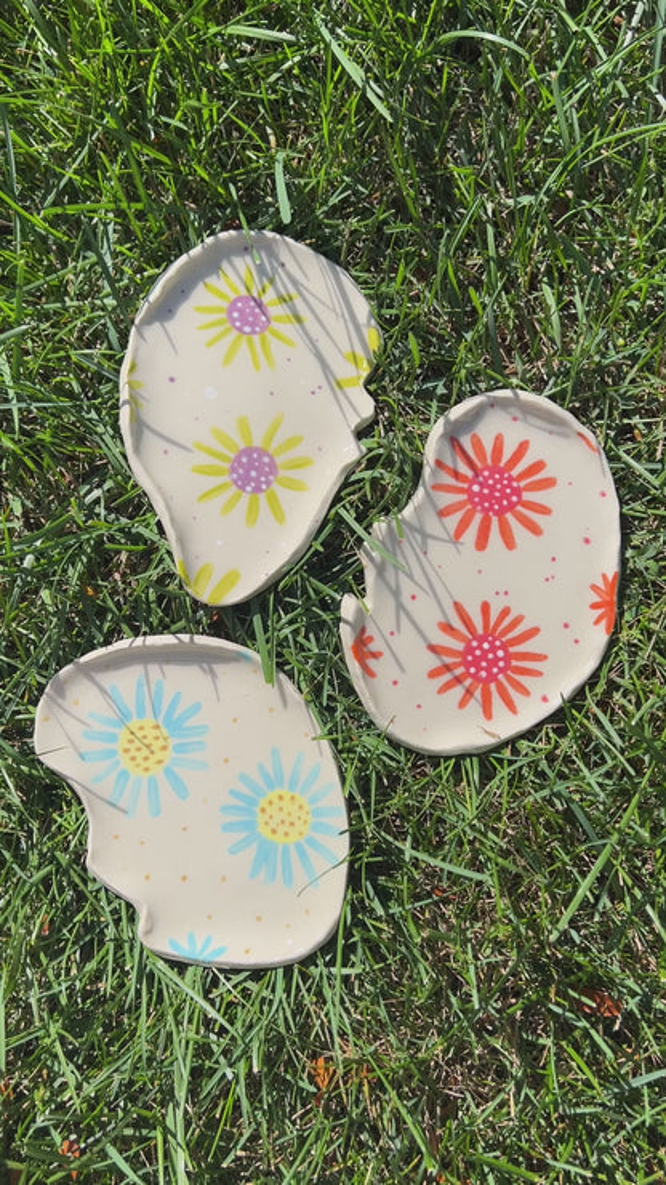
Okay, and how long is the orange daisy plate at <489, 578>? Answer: Roughly 0.132 m
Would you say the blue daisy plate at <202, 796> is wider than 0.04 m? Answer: Yes
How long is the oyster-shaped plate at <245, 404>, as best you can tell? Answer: Roughly 0.132 m
